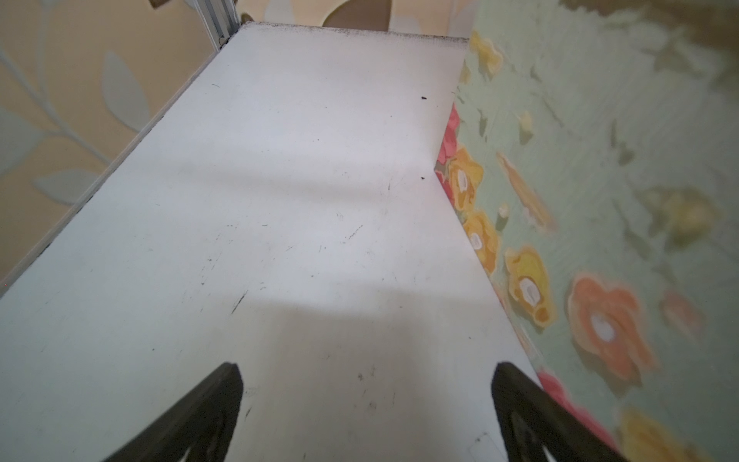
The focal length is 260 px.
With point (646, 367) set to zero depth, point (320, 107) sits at 6.6 inches.
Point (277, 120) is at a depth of 9.6 inches.
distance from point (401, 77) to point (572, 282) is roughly 9.9 inches
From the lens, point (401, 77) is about 11.0 inches away.
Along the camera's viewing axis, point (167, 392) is 5.2 inches out.
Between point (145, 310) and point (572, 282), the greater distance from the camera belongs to point (145, 310).
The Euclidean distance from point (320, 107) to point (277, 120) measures 1.7 inches.
